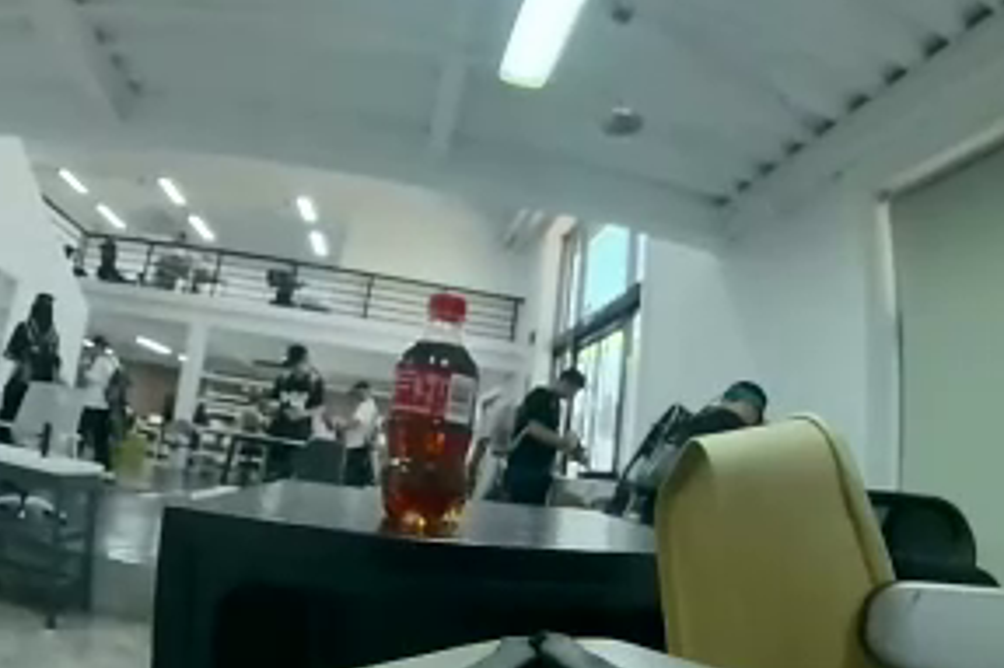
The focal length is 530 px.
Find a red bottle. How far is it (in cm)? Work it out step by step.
Position in the image: (425, 438)
Endpoints: (386, 414), (477, 414)
Apparent size = 477 − 386 = 91 px
Physical size ≈ 6.0 cm
Depth = focal length × physical size / apparent size = 530 × 6.0 / 91 = 34.9 cm
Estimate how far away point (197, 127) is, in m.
2.526
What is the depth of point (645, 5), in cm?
176.1
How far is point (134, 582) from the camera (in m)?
2.367
